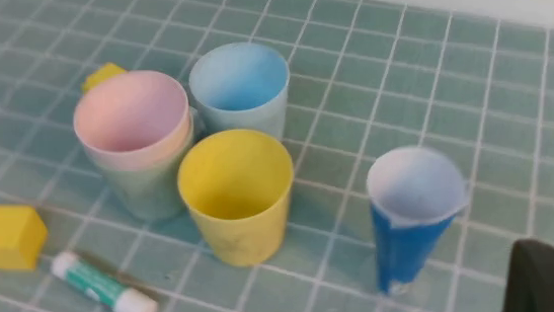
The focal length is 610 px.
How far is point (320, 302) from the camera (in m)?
0.43
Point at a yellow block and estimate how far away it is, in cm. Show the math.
Pixel: (17, 233)
Edges: (17, 206), (17, 269)
Apparent size = 269 − 206 = 63 px
True size ≈ 4.5 cm
Distance = focal length × true size ÷ apparent size = 610 × 4.5 ÷ 63 = 43.6 cm
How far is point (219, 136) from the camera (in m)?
0.43
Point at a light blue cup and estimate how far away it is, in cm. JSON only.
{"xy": [240, 80], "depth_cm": 50.2}
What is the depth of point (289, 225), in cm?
46.4
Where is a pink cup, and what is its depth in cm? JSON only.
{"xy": [132, 121], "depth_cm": 47.2}
